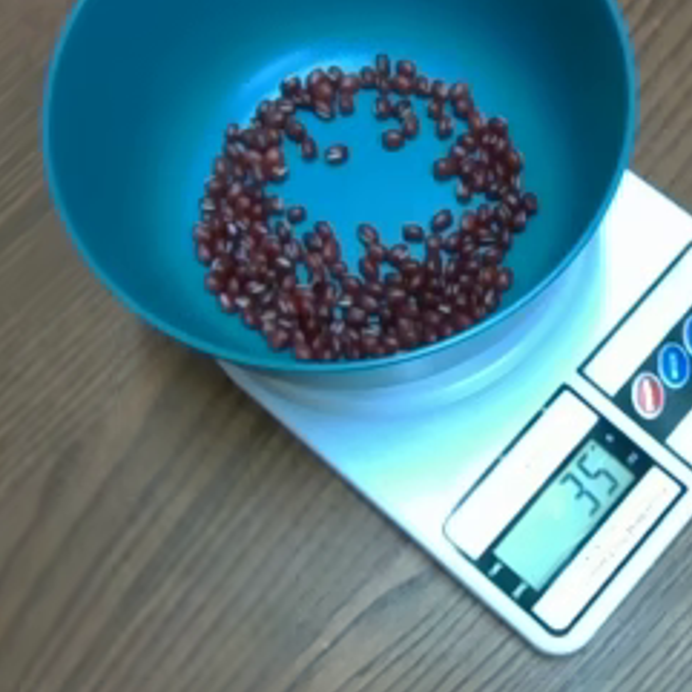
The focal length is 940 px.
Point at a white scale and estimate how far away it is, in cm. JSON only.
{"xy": [546, 457], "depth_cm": 31.6}
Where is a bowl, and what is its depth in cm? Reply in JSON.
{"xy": [202, 21], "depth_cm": 30.2}
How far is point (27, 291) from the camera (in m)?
0.361
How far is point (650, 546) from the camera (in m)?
0.313
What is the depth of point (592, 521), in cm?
31.3
